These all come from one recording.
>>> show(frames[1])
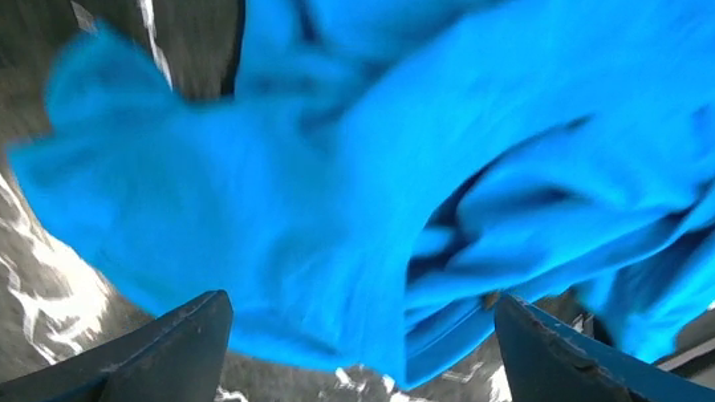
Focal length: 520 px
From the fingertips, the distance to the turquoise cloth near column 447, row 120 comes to 3 inches.
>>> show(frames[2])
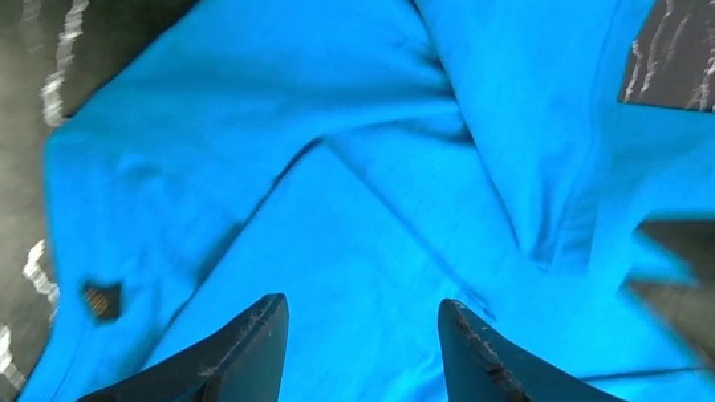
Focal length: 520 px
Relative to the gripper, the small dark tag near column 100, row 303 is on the left.
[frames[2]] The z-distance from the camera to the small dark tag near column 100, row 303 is 8 inches.
